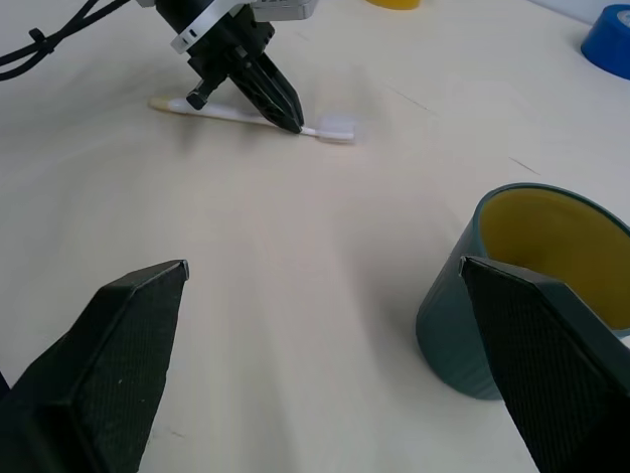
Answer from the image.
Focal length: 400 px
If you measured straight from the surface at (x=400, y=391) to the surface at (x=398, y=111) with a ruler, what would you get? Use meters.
Somewhere around 0.265 meters.
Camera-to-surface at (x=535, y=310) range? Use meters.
Its depth is about 0.072 meters.
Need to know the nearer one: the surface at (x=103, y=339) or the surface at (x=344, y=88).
The surface at (x=103, y=339).
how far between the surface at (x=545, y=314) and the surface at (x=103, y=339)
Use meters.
It comes to 0.074 meters.
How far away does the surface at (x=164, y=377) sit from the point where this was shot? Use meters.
It's about 0.086 meters away.
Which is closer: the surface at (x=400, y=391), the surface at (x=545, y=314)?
Closer: the surface at (x=545, y=314)
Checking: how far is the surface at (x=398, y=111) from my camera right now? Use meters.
Estimated at 0.379 meters.
